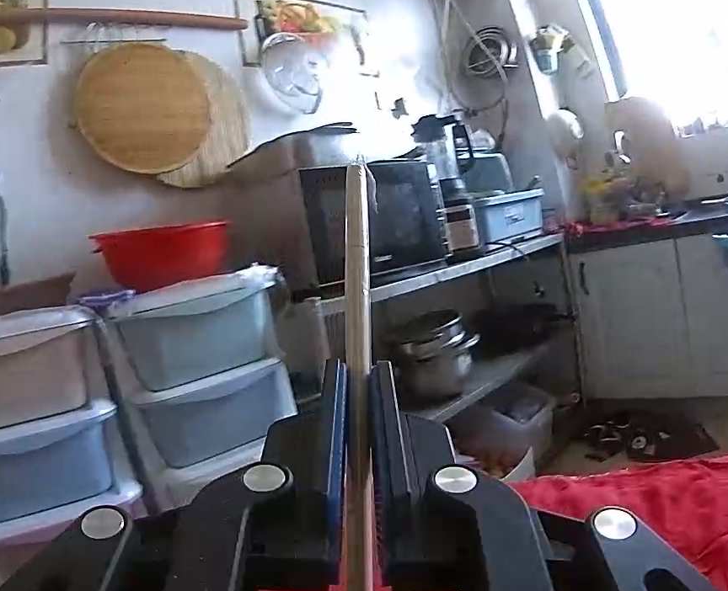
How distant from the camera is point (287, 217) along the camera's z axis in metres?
1.118

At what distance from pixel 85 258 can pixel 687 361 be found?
1900mm

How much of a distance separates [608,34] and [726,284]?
1393 mm

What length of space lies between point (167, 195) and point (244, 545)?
4.230ft

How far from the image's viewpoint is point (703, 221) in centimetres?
143.3

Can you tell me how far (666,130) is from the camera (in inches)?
73.80

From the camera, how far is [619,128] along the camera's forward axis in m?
2.018

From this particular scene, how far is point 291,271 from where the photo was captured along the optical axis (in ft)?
3.718

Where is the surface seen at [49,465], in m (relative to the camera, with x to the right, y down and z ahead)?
(-0.530, 0.302, 0.730)

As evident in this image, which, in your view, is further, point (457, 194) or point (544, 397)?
point (544, 397)

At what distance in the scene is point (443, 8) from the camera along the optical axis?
1863 millimetres

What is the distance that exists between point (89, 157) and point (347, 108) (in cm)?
89.0

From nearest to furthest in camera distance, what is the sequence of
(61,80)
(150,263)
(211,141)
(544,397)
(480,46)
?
(150,263) → (61,80) → (211,141) → (544,397) → (480,46)

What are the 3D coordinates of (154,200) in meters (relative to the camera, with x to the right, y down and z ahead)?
(-0.525, -0.231, 1.207)

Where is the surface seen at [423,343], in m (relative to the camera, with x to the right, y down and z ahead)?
(0.154, 0.125, 1.341)

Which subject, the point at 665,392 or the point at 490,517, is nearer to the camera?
the point at 490,517

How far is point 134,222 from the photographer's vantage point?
3.831 ft

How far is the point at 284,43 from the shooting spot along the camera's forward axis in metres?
1.474

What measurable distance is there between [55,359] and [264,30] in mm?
1200

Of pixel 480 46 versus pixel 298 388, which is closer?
pixel 298 388

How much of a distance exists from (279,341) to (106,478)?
490mm

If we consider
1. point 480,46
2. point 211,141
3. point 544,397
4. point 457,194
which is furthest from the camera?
point 480,46

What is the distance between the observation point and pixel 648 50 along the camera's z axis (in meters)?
1.949
